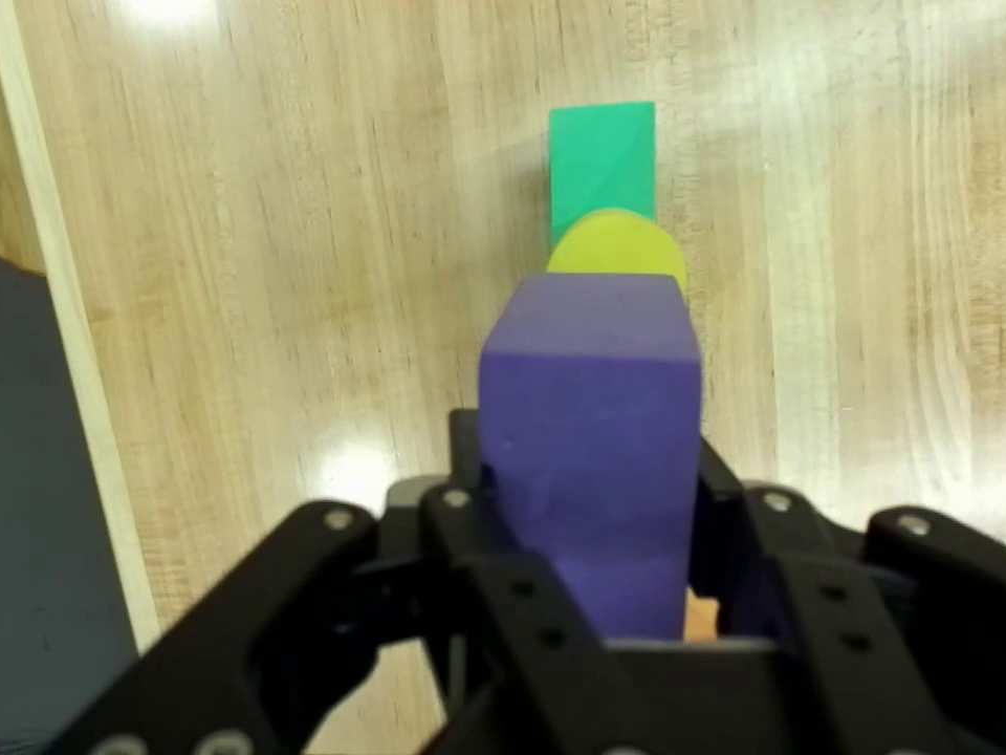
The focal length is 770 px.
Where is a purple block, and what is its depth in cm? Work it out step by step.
Position in the image: (592, 363)
Edge pixels: (483, 452), (698, 458)
Apparent size = sqrt((698 - 483)^2 + (458 - 452)^2) = 215 px
Real size ≈ 3.7 cm
Distance from the camera = focal length * real size / apparent size = 770 * 3.7 / 215 = 13.3 cm
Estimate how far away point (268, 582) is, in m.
0.10
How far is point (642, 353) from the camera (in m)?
0.13
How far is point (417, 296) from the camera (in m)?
0.38
